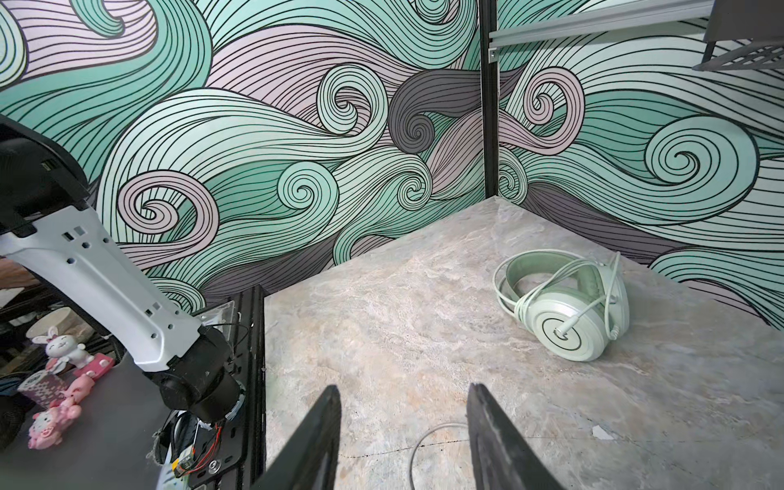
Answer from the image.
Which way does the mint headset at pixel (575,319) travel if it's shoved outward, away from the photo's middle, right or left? Right
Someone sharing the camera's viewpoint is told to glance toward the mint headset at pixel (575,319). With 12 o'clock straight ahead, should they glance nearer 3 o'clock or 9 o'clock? 3 o'clock
